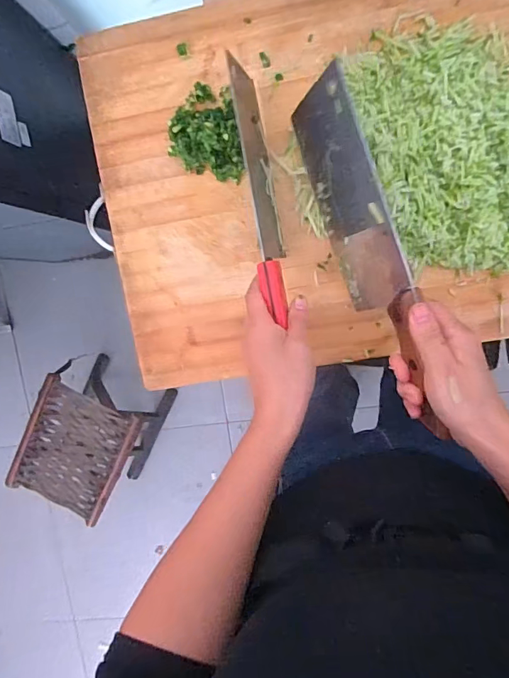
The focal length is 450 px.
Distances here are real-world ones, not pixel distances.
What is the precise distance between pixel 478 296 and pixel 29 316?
1.276 meters

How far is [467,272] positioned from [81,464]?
95.8 centimetres

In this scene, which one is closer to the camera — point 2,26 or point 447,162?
point 447,162

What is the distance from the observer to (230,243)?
464mm

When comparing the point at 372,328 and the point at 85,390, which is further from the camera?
the point at 85,390

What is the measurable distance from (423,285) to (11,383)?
1.530 metres

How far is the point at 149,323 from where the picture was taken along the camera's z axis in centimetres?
47.8

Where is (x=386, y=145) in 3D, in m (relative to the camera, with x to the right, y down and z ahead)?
(0.120, -0.176, 0.406)

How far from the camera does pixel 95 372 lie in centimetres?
127.6

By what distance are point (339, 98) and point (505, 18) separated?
20.3cm

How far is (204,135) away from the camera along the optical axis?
426mm

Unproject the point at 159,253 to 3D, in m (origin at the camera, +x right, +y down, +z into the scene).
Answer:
(-0.099, -0.090, 0.470)

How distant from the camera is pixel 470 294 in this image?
1.455ft

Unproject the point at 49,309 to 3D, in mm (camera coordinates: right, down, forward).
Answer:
(-635, -90, 1385)

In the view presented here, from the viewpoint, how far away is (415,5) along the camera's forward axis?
410 millimetres

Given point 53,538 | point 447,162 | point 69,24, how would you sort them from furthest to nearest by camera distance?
point 53,538
point 69,24
point 447,162

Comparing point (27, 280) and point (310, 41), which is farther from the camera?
point (27, 280)

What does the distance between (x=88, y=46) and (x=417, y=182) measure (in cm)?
35.1

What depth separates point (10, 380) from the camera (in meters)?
1.561

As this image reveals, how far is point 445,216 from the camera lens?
42.2cm

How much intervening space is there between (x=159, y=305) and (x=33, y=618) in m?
1.723

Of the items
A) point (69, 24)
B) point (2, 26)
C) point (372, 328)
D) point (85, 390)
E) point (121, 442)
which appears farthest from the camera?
point (85, 390)

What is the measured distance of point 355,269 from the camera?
0.402 meters
